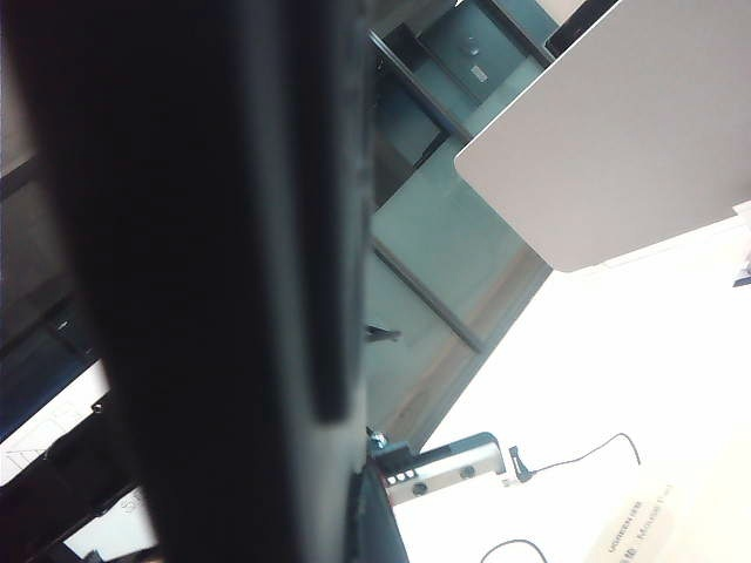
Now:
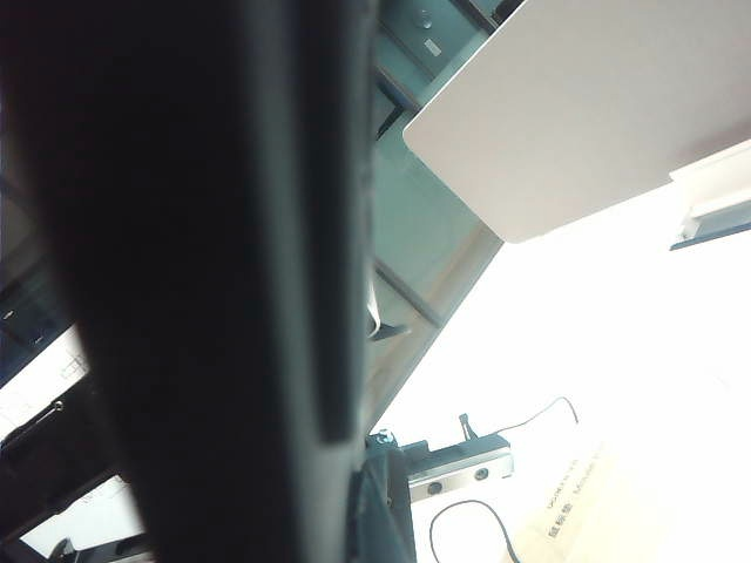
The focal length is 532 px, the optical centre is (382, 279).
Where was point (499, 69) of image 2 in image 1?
[556, 99]
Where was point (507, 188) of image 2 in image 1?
[560, 216]
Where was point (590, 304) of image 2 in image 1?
[649, 338]
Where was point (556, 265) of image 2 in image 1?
[611, 296]
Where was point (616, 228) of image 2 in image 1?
[676, 260]
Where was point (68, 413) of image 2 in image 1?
moved
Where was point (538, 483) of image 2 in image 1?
[594, 522]
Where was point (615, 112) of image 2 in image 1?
[676, 143]
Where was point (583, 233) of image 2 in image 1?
[640, 265]
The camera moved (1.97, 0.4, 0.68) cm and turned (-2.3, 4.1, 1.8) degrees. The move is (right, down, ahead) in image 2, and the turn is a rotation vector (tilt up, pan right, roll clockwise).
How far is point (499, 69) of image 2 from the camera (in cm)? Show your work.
In image 1: (556, 99)
Lens distortion: small
Corrected for the turn = (556, 99) rotated by (2.3, -4.1, -1.8) degrees = (511, 74)
Disparity in x = 511 - 499 = 12 px
Pixels from centre = 511 - 382 = 129 px
Depth = (focal length * move right - pixels from centre * move ahead) / disparity = (532 * 1.97 - 129 * 0.68) / 12 = (1048.04 - 87.72) / 12 = 960.32 / 12 = 80.0 cm
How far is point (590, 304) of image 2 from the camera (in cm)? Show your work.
In image 1: (649, 338)
Lens distortion: small
Corrected for the turn = (649, 338) rotated by (2.3, -4.1, -1.8) degrees = (603, 307)
Disparity in x = 603 - 590 = 13 px
Pixels from centre = 603 - 382 = 221 px
Depth = (focal length * move right - pixels from centre * move ahead) / disparity = (532 * 1.97 - 221 * 0.68) / 13 = (1048.04 - 150.28) / 13 = 897.76 / 13 = 69.1 cm
